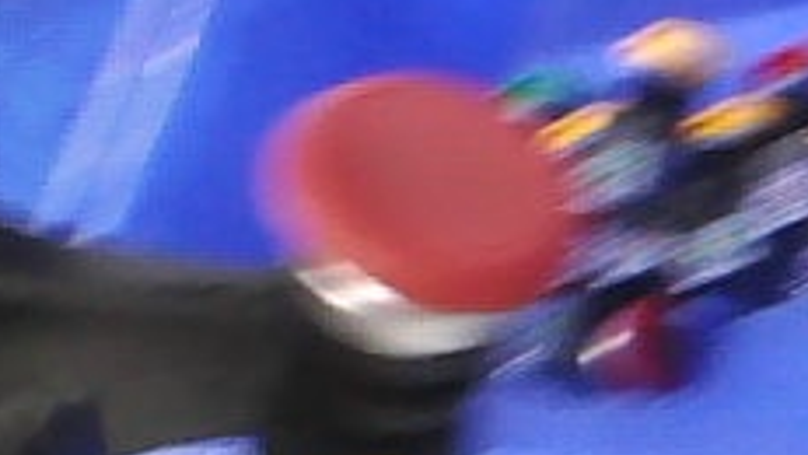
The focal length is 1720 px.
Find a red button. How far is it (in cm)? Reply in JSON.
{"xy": [404, 176], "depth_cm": 19.9}
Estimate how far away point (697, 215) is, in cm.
64.1
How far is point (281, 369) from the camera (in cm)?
21.9
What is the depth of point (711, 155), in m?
0.652
